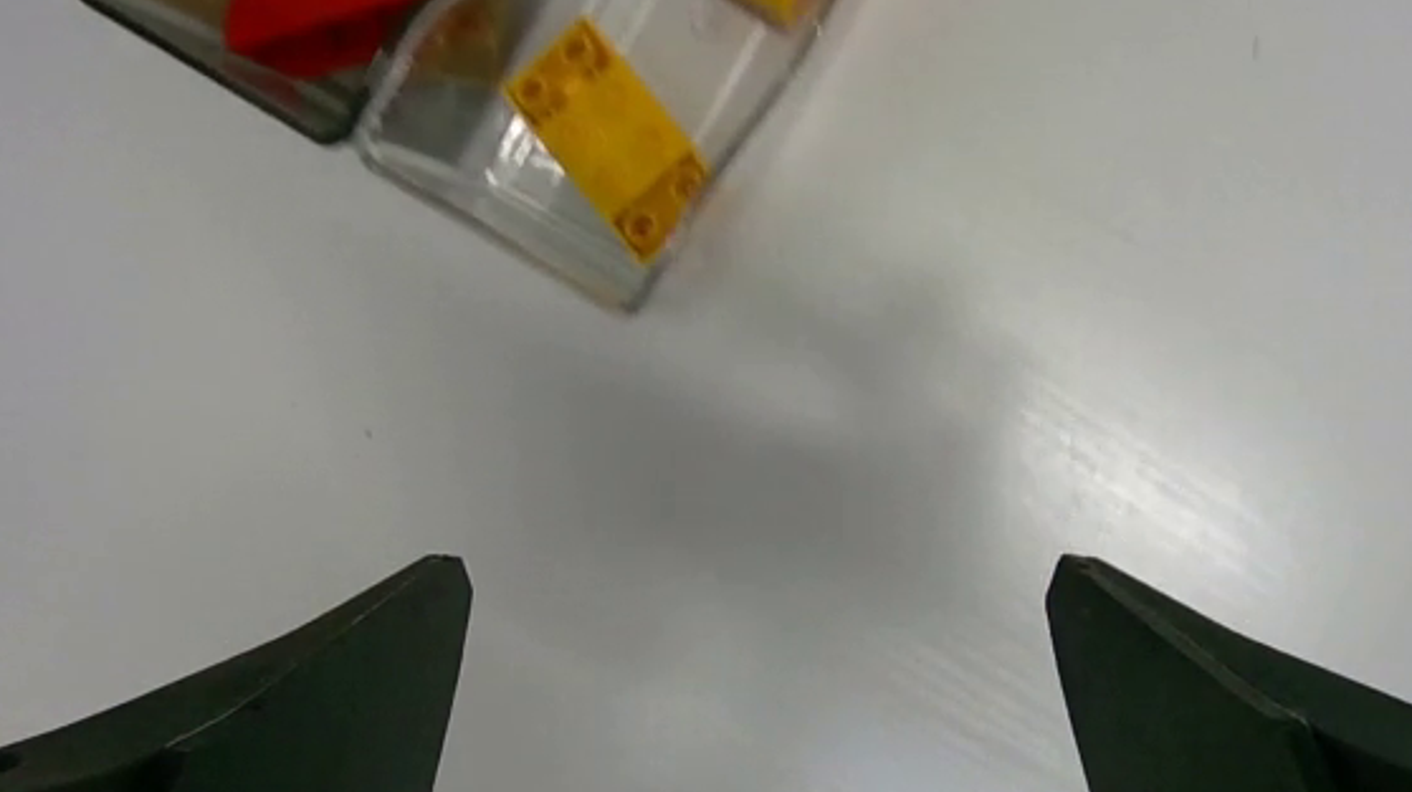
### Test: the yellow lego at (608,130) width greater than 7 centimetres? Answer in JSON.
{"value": false}

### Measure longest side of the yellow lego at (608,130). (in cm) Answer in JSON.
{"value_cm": 5.9}

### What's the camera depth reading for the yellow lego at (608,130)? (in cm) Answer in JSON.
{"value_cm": 26.7}

